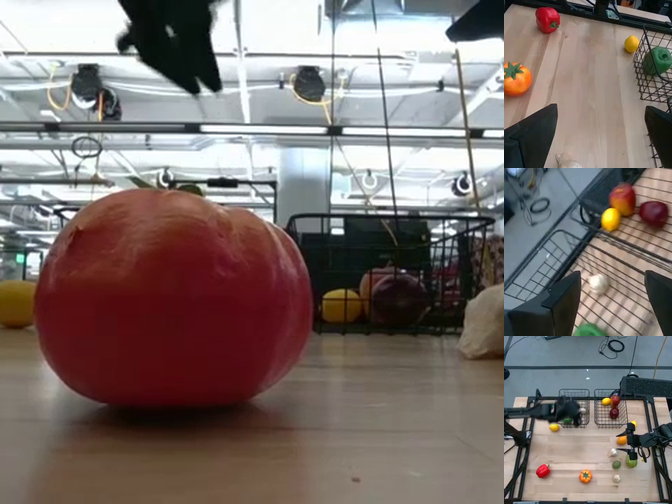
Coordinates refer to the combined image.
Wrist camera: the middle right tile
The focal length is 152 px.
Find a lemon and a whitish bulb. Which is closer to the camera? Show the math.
Lemon: at (610, 218), depth: about 42.1 cm
Whitish bulb: at (597, 283), depth: about 34.9 cm
Comparison: 34.9 < 42.1
Closer: whitish bulb
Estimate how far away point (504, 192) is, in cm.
228.2
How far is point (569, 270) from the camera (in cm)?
43.9
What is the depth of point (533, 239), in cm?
183.6
